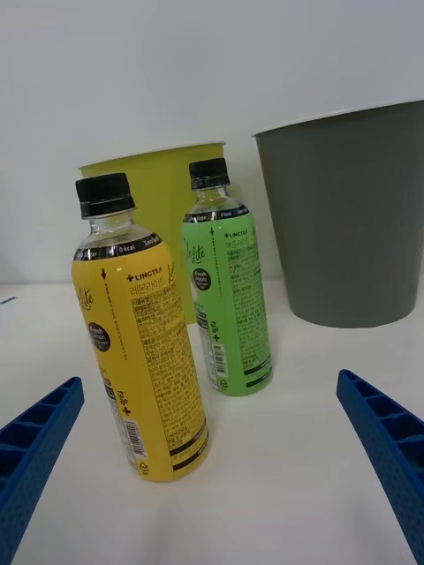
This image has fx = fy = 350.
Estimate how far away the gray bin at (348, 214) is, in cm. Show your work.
True size ≈ 22.8 cm
Opposite edges: (339, 115), (375, 325)
Size in the image = √((375 - 339)² + (325 - 115)²) = 213 px
Depth = focal length · true size / size in the image = 350 · 22.8 / 213 = 37.5 cm
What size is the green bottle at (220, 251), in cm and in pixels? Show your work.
True size ≈ 20.5 cm
Opposite edges: (208, 160), (240, 395)
Size in the image = √((240 - 208)² + (395 - 160)²) = 237 px
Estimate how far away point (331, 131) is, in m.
0.319
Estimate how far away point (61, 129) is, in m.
0.645
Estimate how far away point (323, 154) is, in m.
0.333
